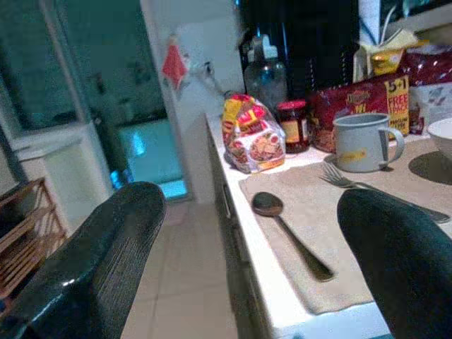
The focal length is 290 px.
[INFO] the snack bag at (253,137) physical width (inches): 5
